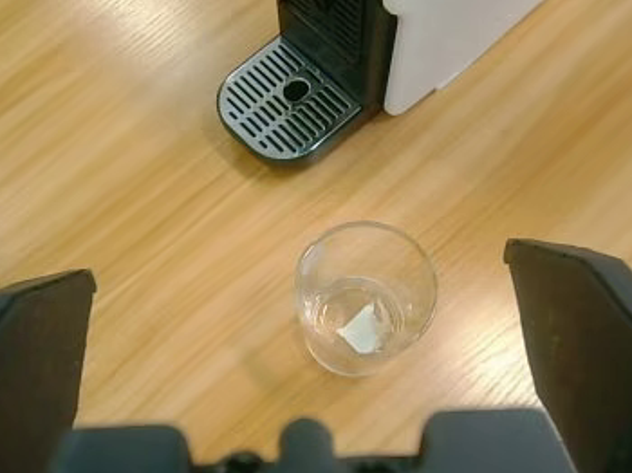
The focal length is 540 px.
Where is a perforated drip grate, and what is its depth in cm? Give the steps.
Position in the image: (278, 102)
Endpoints: (245, 142), (318, 69)
Size in the image = √((318 - 245)² + (142 - 69)²) = 103 px
Real size ≈ 7.3 cm
Distance = focal length × real size / size in the image = 540 × 7.3 / 103 = 38.3 cm
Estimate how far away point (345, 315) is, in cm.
34.7
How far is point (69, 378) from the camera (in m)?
0.107
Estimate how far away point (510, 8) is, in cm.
36.8
